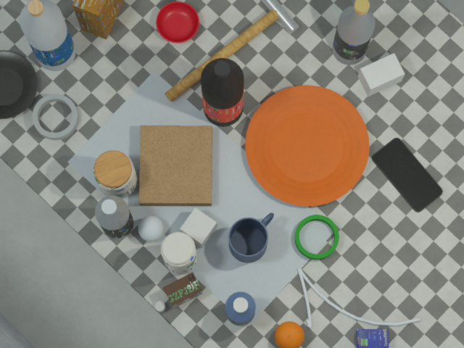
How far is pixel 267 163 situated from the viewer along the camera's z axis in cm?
289.7

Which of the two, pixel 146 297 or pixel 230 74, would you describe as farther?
pixel 146 297

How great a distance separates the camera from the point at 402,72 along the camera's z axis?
9.456ft

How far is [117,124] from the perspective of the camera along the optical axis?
292.4 cm

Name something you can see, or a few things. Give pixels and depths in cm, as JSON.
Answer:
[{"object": "phone", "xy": [407, 175], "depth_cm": 289.3}, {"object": "bottle", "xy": [222, 91], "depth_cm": 267.6}]

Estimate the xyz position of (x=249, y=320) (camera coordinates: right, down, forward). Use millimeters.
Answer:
(35, 301, 2760)

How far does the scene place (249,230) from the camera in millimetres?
2873

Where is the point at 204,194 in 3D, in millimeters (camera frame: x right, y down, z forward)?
(-58, 44, 2856)

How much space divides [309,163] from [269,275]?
0.260m

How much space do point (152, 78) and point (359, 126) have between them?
46.5 cm

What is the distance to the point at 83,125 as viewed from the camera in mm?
2925

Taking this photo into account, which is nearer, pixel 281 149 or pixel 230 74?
pixel 230 74

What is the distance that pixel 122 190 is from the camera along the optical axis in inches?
110.45

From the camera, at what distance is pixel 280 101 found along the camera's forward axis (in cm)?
291.7

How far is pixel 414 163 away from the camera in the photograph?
9.508ft

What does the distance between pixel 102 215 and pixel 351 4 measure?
75.1 cm

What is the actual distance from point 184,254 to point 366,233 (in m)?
0.418
